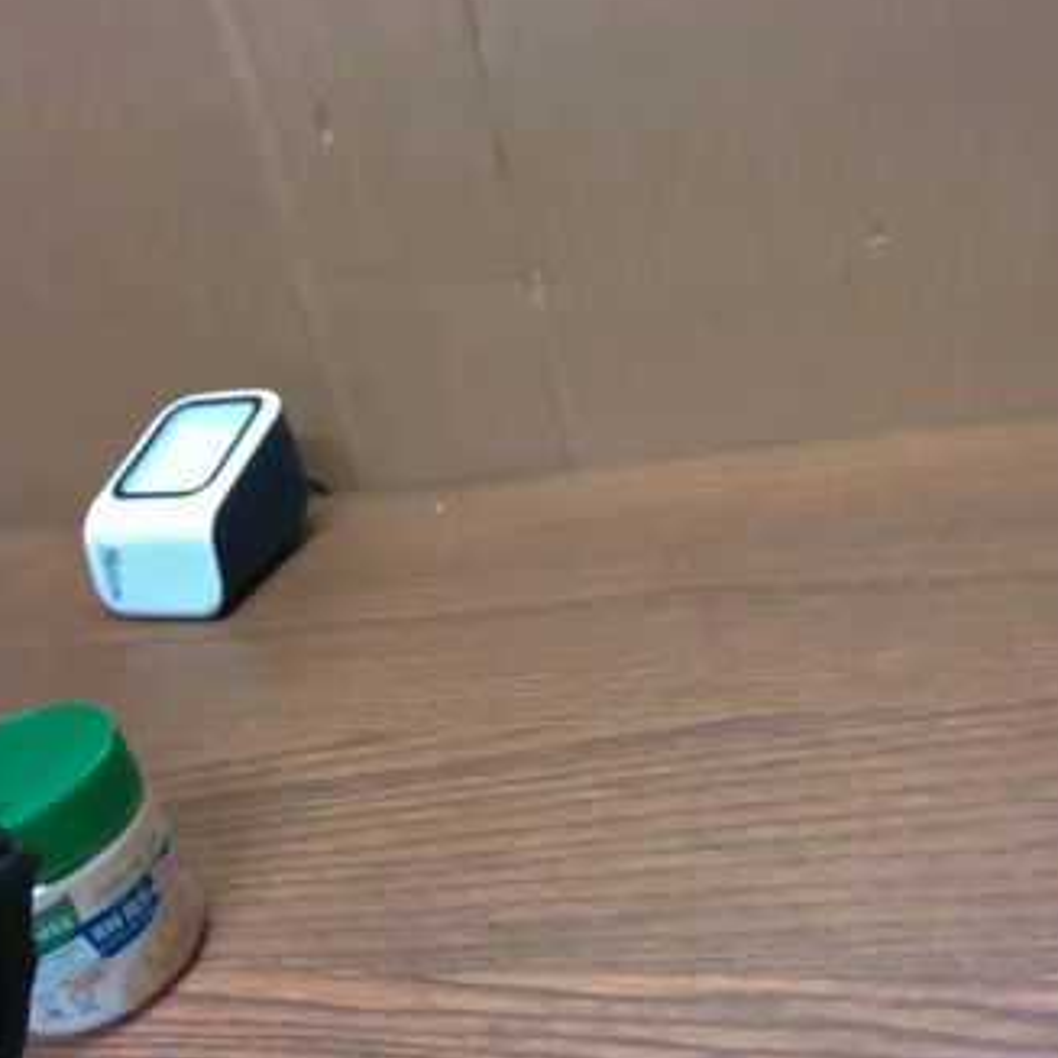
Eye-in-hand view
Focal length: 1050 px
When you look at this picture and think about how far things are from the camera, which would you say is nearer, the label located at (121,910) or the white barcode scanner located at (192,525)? label
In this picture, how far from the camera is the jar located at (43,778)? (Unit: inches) 12.3
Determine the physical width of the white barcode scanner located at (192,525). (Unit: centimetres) 11.6
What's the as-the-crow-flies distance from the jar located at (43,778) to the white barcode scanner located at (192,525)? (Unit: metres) 0.252
